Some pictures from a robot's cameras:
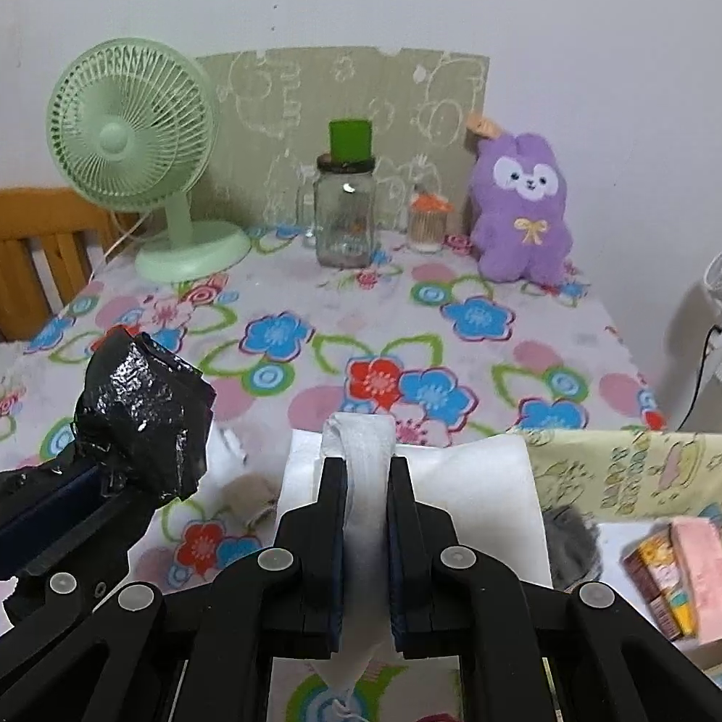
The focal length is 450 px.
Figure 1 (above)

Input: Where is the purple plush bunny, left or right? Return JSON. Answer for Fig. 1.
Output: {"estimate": "right"}
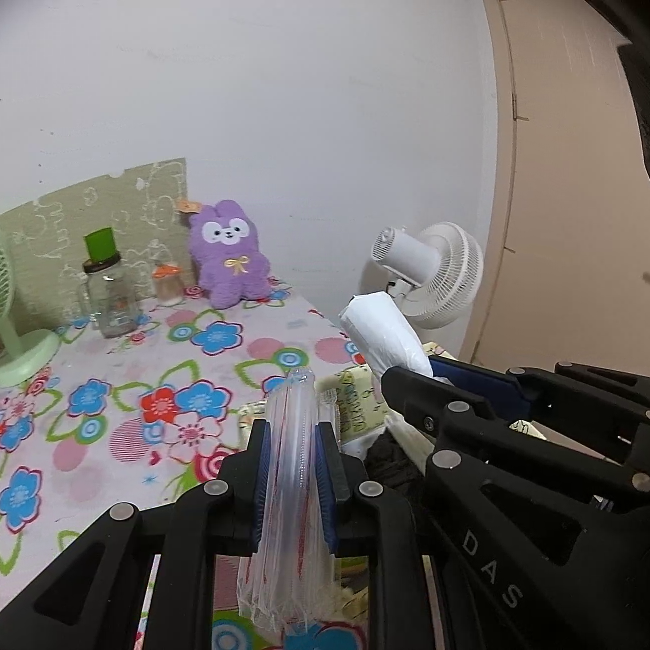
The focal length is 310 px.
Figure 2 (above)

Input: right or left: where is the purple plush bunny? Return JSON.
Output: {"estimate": "left"}
